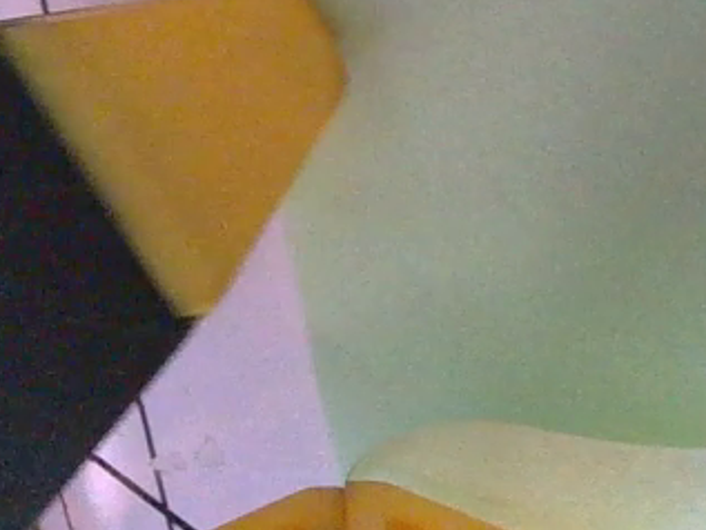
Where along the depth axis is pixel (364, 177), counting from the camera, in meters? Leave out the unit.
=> 0.130
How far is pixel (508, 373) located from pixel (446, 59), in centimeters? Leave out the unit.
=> 4.2
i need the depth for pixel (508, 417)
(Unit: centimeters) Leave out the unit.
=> 12.2
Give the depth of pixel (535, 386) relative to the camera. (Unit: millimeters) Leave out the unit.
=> 116
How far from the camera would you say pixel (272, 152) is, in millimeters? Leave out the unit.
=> 103
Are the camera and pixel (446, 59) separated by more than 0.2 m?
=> No
